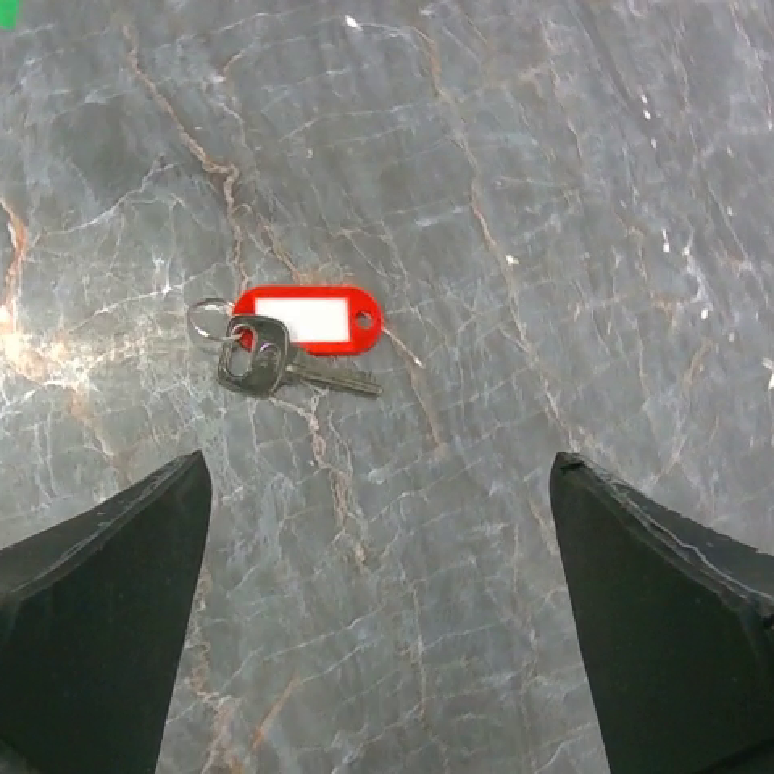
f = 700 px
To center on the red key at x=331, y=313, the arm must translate left.
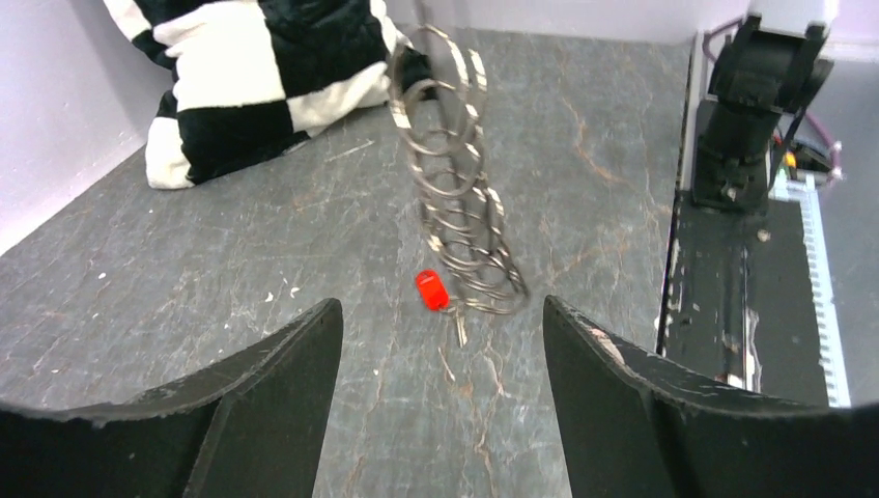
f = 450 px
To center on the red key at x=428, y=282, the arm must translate left.
